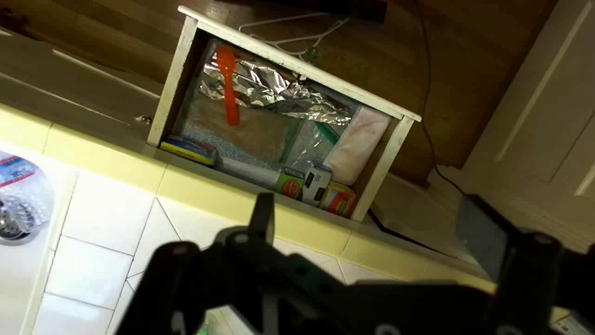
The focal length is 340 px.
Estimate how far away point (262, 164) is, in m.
0.71
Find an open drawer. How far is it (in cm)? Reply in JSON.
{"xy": [362, 96], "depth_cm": 60.5}
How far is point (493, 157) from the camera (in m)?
1.38
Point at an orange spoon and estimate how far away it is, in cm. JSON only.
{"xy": [230, 99], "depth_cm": 64.6}
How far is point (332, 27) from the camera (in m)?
1.26
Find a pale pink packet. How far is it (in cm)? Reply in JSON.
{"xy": [360, 142], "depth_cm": 69.0}
